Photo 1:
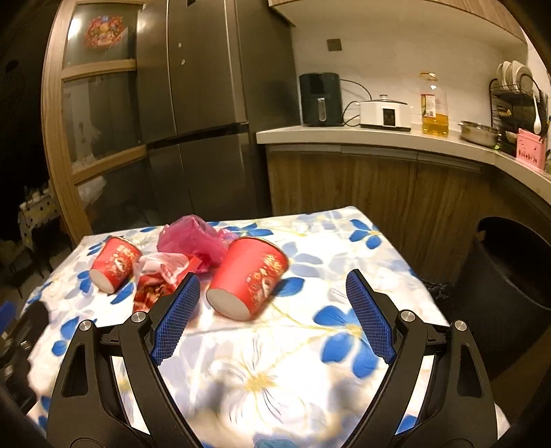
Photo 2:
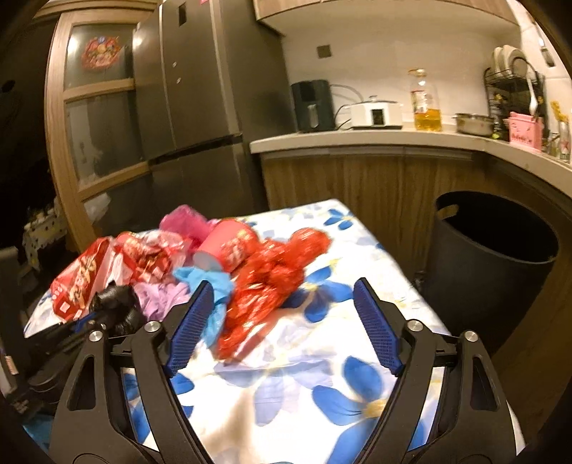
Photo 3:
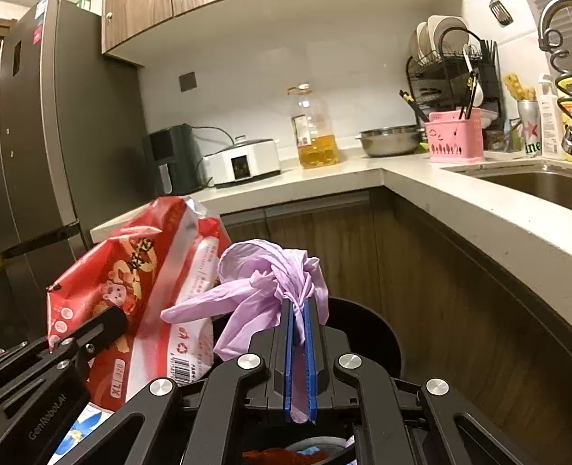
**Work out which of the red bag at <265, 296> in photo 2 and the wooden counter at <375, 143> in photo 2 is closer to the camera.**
The red bag.

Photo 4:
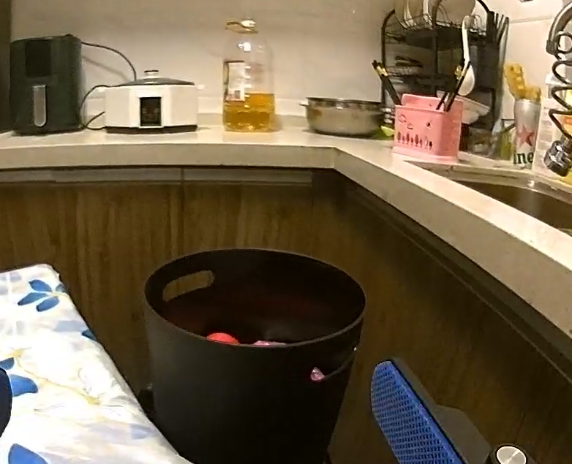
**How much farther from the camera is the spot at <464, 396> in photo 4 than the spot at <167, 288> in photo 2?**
234 mm.

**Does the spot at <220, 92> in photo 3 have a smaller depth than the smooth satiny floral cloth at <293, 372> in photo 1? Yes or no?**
No.

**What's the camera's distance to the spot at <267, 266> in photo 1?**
Approx. 218 mm.

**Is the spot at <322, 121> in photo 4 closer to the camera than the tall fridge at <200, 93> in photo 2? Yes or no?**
No.

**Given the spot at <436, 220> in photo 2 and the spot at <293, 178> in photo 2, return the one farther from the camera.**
The spot at <293, 178> in photo 2.

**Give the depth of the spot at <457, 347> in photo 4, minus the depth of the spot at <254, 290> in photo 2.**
295 mm.

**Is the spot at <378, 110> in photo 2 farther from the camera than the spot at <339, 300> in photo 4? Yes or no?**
Yes.

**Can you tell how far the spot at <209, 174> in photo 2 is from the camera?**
Approx. 921 mm.

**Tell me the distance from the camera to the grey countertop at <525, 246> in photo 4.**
Approx. 355 mm.

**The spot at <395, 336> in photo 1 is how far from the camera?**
Approx. 61 mm.

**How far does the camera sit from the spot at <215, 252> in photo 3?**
Approx. 191 mm.

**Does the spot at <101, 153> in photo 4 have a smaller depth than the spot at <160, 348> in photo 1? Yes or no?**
No.

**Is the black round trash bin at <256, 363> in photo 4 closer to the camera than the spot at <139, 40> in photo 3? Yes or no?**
Yes.

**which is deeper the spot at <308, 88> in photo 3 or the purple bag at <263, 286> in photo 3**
The spot at <308, 88> in photo 3.

